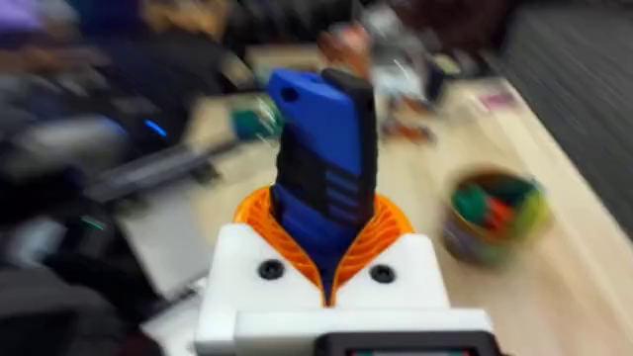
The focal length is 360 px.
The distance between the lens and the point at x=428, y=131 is 2.5 ft.
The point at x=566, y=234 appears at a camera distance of 1.9 ft.
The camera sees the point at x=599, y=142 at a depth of 6.2 ft.
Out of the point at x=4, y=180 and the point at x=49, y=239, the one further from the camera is the point at x=4, y=180.
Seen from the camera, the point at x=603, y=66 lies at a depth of 7.7 ft.
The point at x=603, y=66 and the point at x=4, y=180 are 10.5 ft apart.
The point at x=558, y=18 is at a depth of 9.1 ft.
